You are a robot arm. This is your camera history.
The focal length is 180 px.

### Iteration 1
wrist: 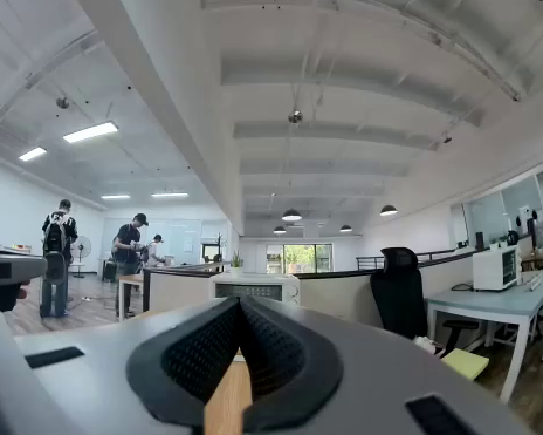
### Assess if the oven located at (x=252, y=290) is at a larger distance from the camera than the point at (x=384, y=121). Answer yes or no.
No

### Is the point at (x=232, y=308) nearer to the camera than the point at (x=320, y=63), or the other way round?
The point at (x=232, y=308)


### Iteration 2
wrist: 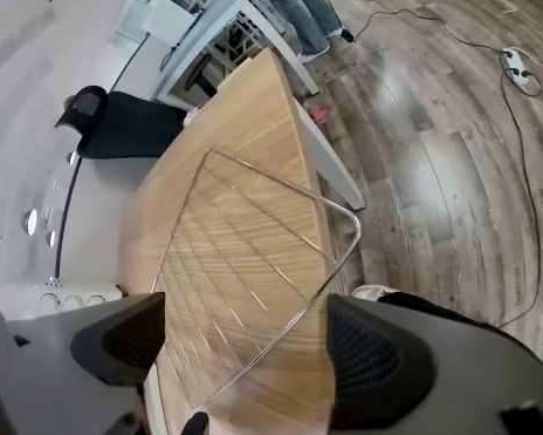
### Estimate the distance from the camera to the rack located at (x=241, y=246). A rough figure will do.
16 cm

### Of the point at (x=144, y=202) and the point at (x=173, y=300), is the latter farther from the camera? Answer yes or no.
No

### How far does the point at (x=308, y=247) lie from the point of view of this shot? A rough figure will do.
12 cm

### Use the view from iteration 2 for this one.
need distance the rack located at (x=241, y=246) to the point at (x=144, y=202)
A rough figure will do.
37 cm

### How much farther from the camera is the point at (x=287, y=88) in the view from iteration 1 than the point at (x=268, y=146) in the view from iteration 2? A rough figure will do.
222 cm

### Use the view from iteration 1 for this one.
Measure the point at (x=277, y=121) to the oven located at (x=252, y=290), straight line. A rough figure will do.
320 cm

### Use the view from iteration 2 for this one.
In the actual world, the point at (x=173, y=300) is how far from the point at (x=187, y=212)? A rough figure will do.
13 cm

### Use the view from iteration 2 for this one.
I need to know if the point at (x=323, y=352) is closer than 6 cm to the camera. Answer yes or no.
No

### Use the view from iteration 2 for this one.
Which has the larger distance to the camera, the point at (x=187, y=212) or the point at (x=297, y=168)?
The point at (x=187, y=212)

